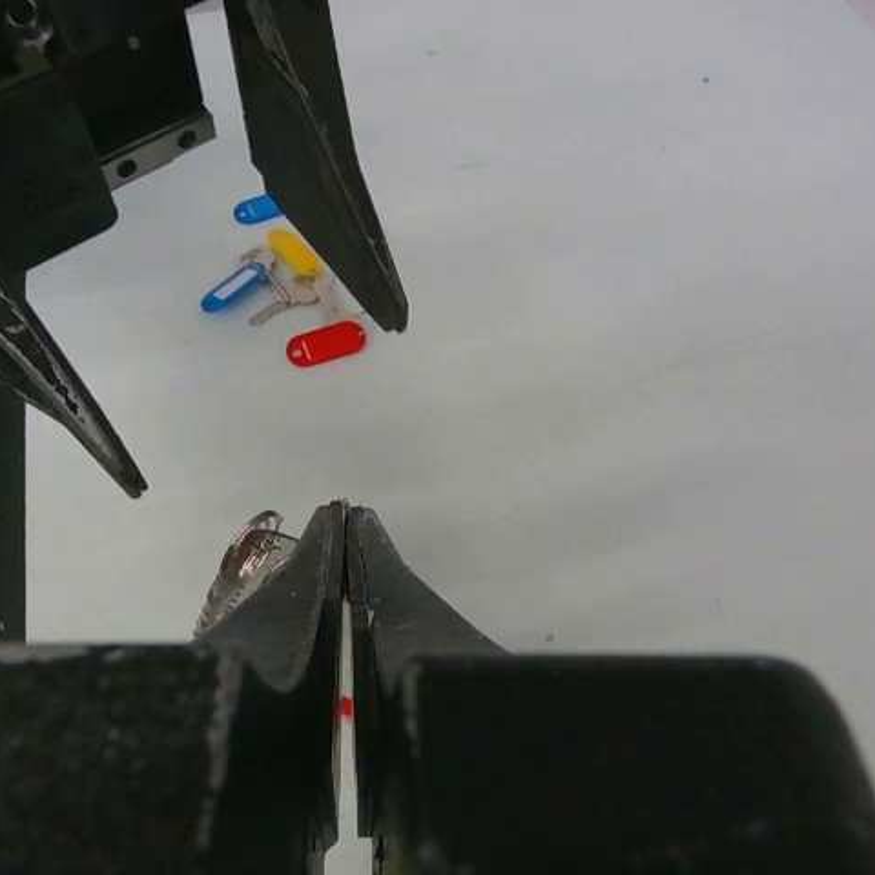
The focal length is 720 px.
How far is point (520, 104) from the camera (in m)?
0.551
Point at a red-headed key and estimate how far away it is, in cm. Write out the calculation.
Pixel: (341, 338)
Edges: (289, 356), (364, 331)
Apparent size = √((364 − 289)² + (356 − 331)²) = 79 px
True size ≈ 4.7 cm
Depth = focal length × true size / apparent size = 720 × 4.7 / 79 = 42.8 cm
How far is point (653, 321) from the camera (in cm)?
44.2
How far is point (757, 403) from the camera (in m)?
0.412
